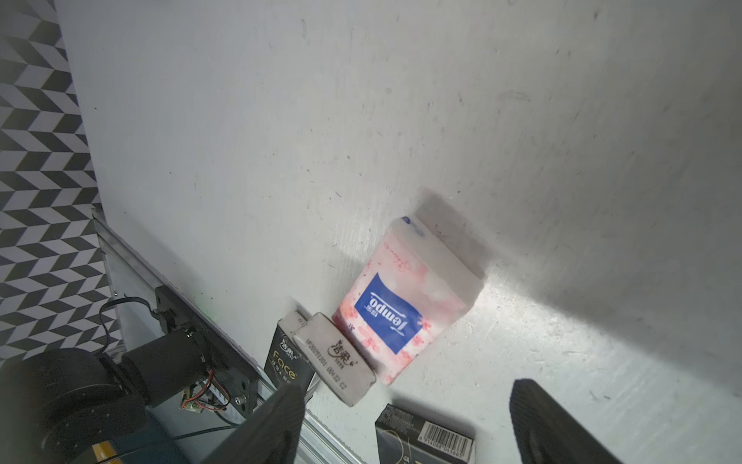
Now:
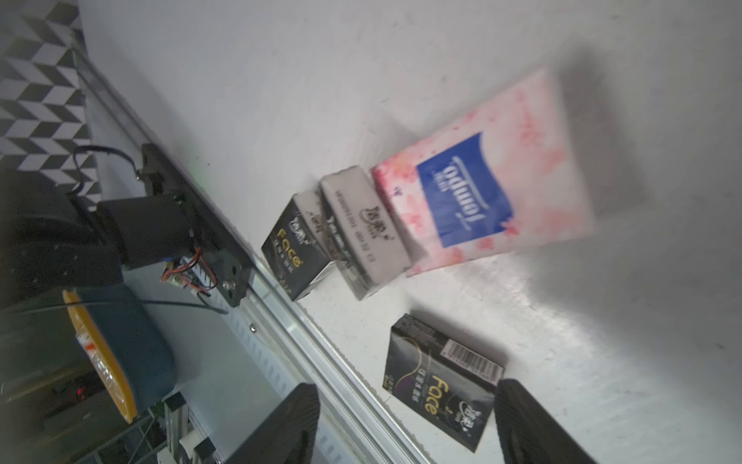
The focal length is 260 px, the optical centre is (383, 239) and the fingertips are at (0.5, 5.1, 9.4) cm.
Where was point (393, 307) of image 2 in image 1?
[378, 399]
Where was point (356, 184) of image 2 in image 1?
[321, 328]
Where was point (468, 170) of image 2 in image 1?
[382, 298]
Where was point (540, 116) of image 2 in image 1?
[401, 252]
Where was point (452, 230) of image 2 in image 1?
[394, 340]
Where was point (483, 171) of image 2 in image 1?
[390, 295]
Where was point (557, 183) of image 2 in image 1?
[431, 286]
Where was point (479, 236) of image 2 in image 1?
[411, 337]
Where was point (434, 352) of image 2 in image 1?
[412, 438]
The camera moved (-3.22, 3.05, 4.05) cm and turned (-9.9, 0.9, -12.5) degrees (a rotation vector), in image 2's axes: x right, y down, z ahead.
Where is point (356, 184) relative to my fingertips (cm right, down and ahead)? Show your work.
Match in image 1: (321, 328)
Lens distortion: small, but non-square pixels can throw off triangulation
Estimated depth ≈ 11.4 cm
Right of the camera = (x - centre x) × depth / focal length = (356 - 383) × 11.4 / 260 = -1.2 cm
Down from the camera = (y - centre y) × depth / focal length = (184 - 239) × 11.4 / 260 = -2.4 cm
Offset = (right, down, depth) - fingertips = (-1.2, -2.4, 11.4) - (0.5, 5.1, 9.4) = (-1.7, -7.5, 2.0) cm
Would closing now pinch that exact spot? no
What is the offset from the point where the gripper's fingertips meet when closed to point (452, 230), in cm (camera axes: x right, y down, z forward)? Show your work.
Match in image 1: (394, 340)
Lens distortion: small
Without the rotation = (394, 340) rotated by (9.9, -0.9, 12.5) degrees = (373, 291)
Shift in x = 373 - 452 = -79 px
Pixels from centre = 373 - 383 = -10 px
Depth = (focal length × move right - pixels from centre × move ahead) / shift = (260 × (-3.22) - (-10) × 4.05) / (-79) = (-837.2 - (-40.5)) / (-79) = -796.7 / (-79) = 10.1 cm
Right of the camera = (x - centre x) × depth / focal length = (452 - 383) × 10.1 / 260 = 2.7 cm
Down from the camera = (y - centre y) × depth / focal length = (230 - 239) × 10.1 / 260 = -0.3 cm
Offset = (right, down, depth) - fingertips = (2.7, -0.3, 10.1) - (0.5, 5.1, 9.4) = (2.2, -5.4, 0.7) cm
Would closing now pinch that exact spot? no
